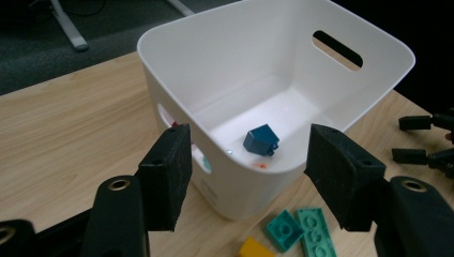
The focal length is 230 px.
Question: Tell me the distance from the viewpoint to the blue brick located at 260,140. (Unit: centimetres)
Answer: around 29.2 cm

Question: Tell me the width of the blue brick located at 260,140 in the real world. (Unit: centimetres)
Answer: around 4.2 cm

